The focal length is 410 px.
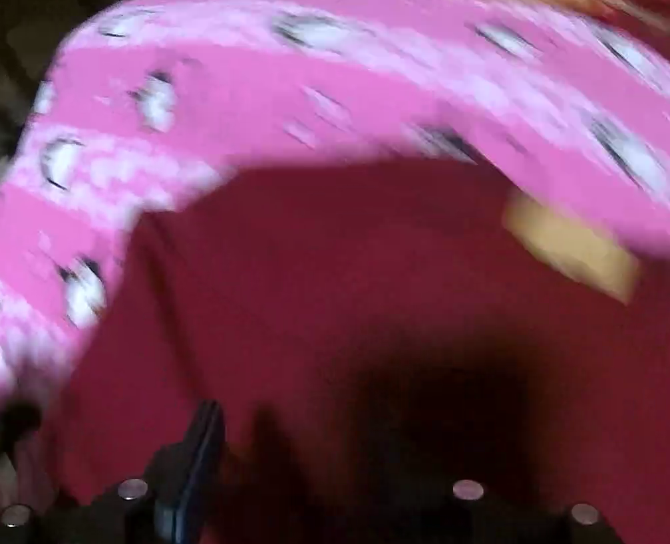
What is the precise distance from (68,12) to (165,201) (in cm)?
223.1

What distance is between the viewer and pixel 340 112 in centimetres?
19.1

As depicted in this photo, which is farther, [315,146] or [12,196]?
[12,196]

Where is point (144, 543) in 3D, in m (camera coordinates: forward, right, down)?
(0.062, -0.037, 0.054)

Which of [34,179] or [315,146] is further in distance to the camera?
[34,179]

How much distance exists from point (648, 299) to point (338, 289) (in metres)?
0.13

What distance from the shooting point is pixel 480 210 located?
0.522ft

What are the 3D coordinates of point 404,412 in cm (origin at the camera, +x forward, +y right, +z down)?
(14.5, 2.6, 5.2)

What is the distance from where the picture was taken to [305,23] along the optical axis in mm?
219

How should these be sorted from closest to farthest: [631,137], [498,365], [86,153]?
[498,365] → [631,137] → [86,153]

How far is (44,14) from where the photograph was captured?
127.7 centimetres

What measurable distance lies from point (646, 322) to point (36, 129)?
0.47 m

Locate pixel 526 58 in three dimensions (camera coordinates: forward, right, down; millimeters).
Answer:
(205, 118, -131)

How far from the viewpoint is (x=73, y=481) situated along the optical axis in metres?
0.15

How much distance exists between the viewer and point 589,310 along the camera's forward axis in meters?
0.14

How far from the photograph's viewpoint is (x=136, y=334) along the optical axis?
0.587ft

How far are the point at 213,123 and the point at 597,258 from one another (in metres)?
0.20

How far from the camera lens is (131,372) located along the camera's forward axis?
0.556 ft

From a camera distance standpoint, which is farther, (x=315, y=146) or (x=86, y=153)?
(x=86, y=153)

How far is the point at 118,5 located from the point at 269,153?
296 millimetres

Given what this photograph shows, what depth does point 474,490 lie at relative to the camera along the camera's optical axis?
7.6 centimetres

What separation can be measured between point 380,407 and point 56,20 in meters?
2.33

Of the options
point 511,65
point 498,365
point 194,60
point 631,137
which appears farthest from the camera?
point 194,60
